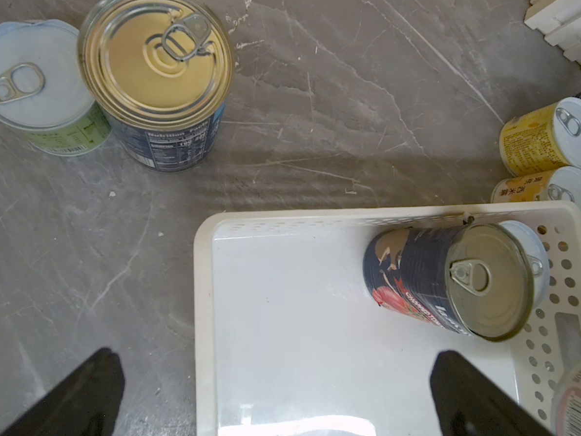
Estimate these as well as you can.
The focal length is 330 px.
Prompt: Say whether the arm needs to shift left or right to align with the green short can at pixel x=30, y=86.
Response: left

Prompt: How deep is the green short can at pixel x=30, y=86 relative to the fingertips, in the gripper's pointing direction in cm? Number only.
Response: 15.6

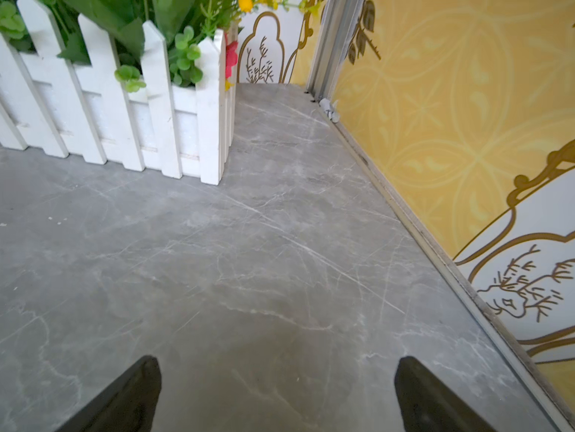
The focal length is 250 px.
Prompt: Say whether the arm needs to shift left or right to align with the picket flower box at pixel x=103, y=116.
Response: left

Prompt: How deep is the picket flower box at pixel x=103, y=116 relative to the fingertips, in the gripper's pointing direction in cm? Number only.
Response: 17.4

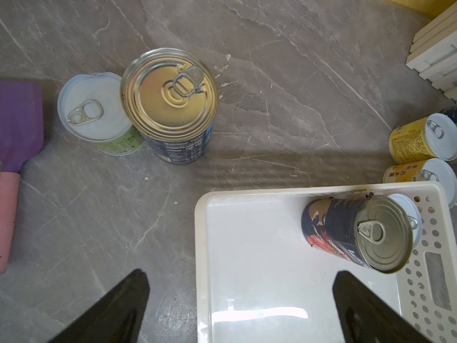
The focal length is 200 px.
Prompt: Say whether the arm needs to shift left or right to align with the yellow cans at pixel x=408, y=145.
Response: right

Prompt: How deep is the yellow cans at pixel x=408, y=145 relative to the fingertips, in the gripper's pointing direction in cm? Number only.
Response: 25.5

